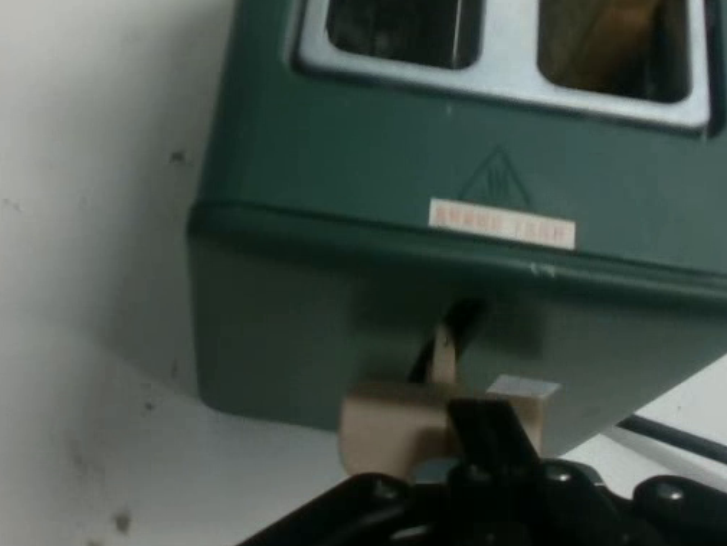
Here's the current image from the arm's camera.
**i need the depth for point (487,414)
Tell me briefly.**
Roughly 166mm from the viewpoint.

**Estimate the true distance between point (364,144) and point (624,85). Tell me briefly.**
Around 89mm, point to point.

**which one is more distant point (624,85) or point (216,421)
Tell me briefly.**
Point (216,421) is farther.

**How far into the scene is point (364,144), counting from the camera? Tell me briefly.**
Estimated at 182mm.

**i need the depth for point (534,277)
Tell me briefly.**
Looks like 178mm.

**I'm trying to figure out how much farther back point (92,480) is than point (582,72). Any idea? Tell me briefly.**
About 67mm further away.

